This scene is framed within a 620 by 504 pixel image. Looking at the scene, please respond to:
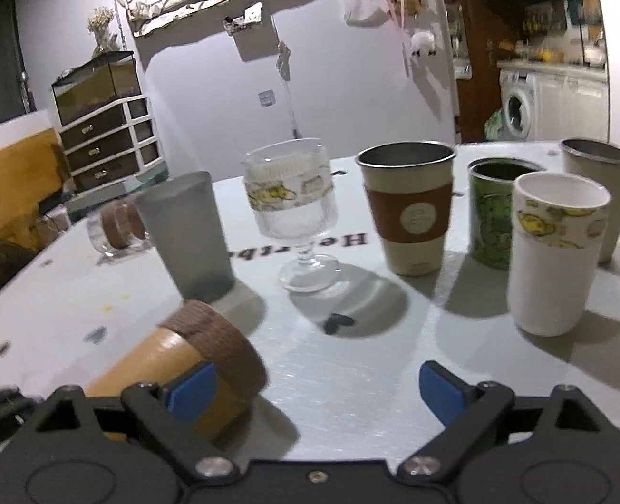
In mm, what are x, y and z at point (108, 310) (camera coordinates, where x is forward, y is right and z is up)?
(359, -235, -64)

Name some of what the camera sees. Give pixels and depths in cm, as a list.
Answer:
- white cup (554, 252): 16.5 cm
- beige cup (619, 193): 20.8 cm

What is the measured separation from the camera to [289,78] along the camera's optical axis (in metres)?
1.167

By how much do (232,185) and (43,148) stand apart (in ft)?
4.084

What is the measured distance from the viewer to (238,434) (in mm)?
194

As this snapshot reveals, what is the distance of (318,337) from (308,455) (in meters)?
0.099

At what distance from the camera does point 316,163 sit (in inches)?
10.43

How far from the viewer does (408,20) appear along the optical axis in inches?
39.25

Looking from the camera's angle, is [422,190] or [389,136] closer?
[422,190]

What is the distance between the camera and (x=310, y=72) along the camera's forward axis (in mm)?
1148

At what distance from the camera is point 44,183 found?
4.031 ft

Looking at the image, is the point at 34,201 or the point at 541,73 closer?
the point at 34,201

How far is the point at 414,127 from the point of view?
1.204m

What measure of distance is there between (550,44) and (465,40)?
32.26 inches

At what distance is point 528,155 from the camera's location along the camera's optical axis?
0.540 metres

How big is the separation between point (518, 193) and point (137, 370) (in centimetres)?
23.2

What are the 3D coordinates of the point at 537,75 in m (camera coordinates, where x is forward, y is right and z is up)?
(1.971, 1.655, 1.349)
